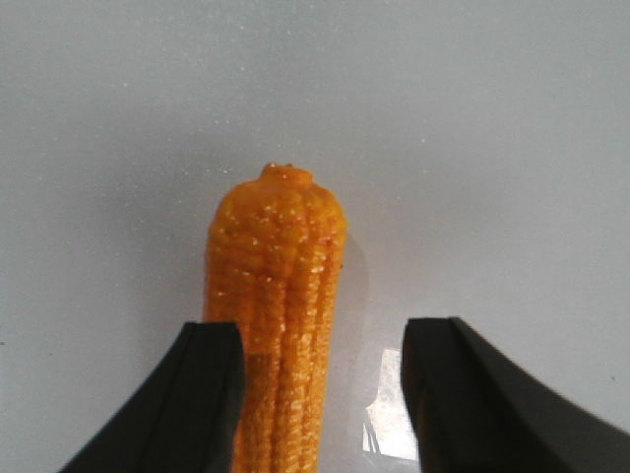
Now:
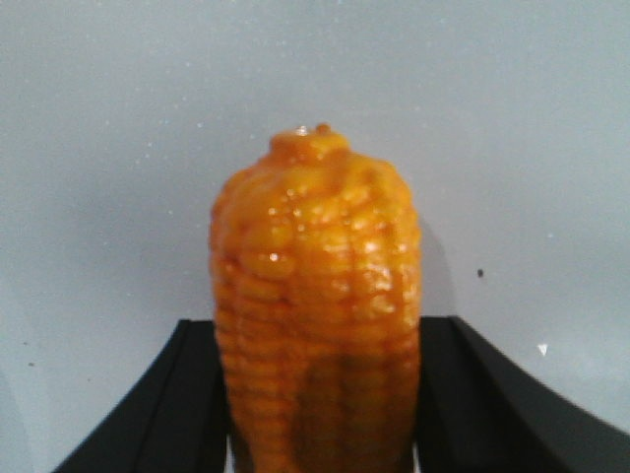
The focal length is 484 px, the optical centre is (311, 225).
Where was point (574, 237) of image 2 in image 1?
[397, 249]
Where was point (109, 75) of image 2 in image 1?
[106, 137]
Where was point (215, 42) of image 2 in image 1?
[179, 121]
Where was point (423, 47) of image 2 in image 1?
[308, 133]
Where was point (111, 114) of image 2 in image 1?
[104, 163]
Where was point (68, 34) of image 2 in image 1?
[79, 110]
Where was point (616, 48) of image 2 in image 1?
[415, 140]
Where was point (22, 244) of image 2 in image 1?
[26, 251]
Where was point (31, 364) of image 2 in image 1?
[21, 342]
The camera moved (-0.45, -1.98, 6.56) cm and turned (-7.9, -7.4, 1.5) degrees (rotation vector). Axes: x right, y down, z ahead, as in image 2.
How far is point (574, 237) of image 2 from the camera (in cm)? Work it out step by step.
Match in image 1: (397, 249)
Lens distortion: small
Without the rotation = (397, 249) rotated by (7.9, 7.4, -1.5) degrees = (464, 179)
Shift in x = 464 − 574 = -110 px
Pixels from centre = 464 − 311 = 153 px
Depth = (focal length × move right − pixels from centre × move ahead) / shift = (484 × (-0.45) − 153 × 6.56) / (-110) = (-217.8 − 1003.68) / (-110) = -1221.48 / (-110) = 11.1 cm
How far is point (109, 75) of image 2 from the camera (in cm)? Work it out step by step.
Match in image 1: (106, 137)
Lens distortion: small
Without the rotation = (106, 137) rotated by (7.9, 7.4, -1.5) degrees = (168, 76)
Shift in x = 168 − 109 = 59 px
Pixels from centre = 168 − 311 = -143 px
Depth = (focal length × move right − pixels from centre × move ahead) / shift = (484 × (-0.45) − (-143) × 6.56) / 59 = (-217.8 − (-938.08)) / 59 = 720.28 / 59 = 12.2 cm
